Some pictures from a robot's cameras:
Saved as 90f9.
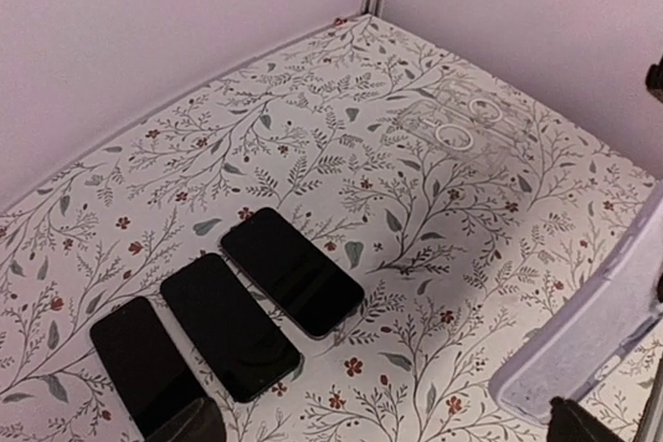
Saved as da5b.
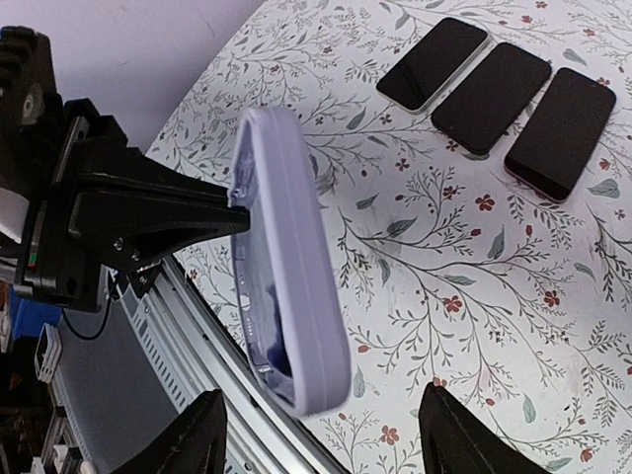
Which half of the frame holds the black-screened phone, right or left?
right

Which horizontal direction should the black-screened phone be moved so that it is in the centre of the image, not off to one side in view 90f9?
right

